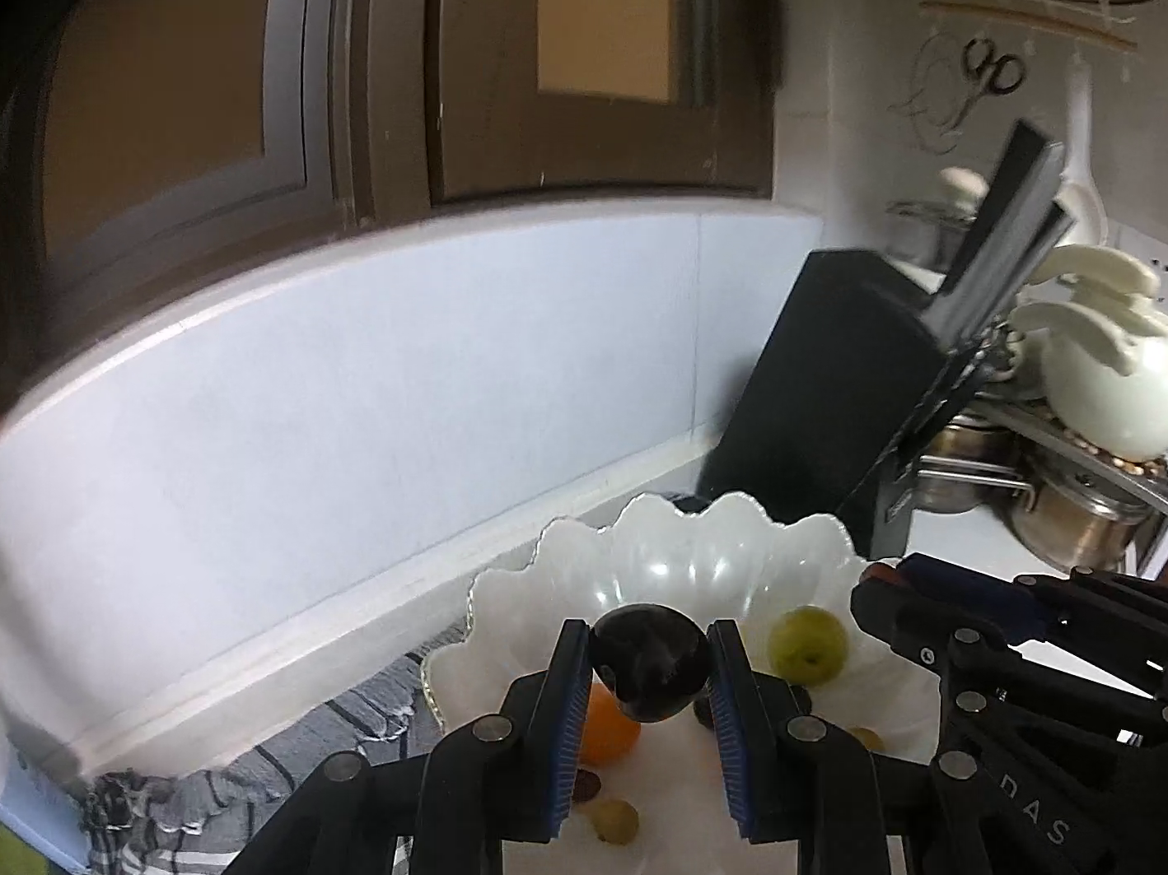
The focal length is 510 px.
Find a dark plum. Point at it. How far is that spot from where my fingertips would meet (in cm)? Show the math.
Where the fingertips would meet: pixel (647, 638), depth ≈ 13.1 cm
Dark plum: pixel (651, 657), depth ≈ 10.8 cm
Ahead = object depth − fingertip depth = 10.8 − 13.1 = -2.3 cm
Right of the fingertips ≈ 0.1 cm
Down from the fingertips ≈ -0.2 cm
Distance = √(ahead² + right² + down²) = √((-2.3)² + 0.1² + (-0.2)²) = 2.3 cm
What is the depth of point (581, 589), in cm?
31.1
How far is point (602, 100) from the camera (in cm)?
29.5
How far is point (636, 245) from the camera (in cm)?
30.9
